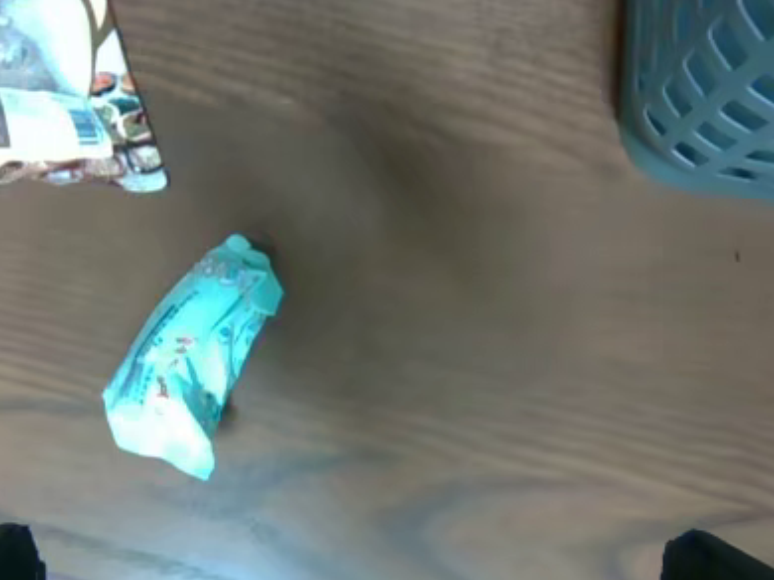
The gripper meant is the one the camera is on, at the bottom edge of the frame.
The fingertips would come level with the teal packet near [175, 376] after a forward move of 18.2 centimetres.
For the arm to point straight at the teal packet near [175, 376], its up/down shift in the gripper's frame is 7.2 centimetres down.
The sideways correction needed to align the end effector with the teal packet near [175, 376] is 7.8 centimetres to the left.
